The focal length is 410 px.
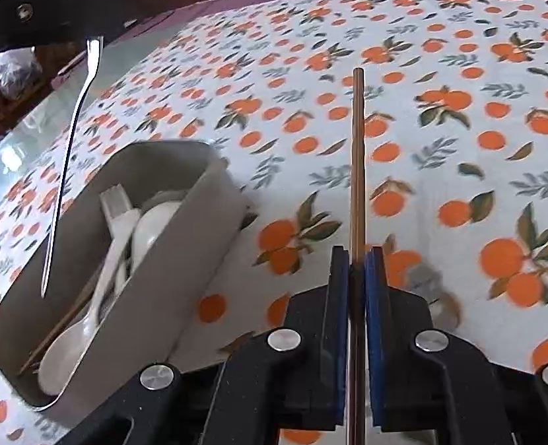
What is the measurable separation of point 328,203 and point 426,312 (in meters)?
0.180

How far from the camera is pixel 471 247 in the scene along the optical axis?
202 millimetres

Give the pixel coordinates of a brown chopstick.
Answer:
[357, 145]

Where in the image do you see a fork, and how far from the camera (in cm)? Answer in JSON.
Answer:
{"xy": [115, 202], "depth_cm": 31.5}

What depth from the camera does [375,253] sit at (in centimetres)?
11.6

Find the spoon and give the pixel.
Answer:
[68, 138]

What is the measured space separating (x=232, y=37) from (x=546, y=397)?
25.25 inches

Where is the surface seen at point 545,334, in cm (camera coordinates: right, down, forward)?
(12.1, 5.7, 15.3)

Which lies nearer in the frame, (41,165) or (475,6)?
(475,6)

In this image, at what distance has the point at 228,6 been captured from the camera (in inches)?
48.82

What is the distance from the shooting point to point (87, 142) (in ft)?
1.723

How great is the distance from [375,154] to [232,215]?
11.0 centimetres

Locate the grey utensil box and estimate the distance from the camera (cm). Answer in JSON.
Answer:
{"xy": [201, 218], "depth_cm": 24.8}

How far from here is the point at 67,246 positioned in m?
0.291

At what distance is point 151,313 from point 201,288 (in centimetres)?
4.2

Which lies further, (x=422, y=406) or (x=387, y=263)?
(x=387, y=263)

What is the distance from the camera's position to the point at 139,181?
1.119 feet

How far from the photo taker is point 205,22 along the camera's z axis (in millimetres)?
744

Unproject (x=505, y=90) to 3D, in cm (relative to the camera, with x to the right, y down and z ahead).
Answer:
(18.4, -10.4, 27.6)

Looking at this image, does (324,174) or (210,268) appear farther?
(324,174)

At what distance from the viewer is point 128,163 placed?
328mm
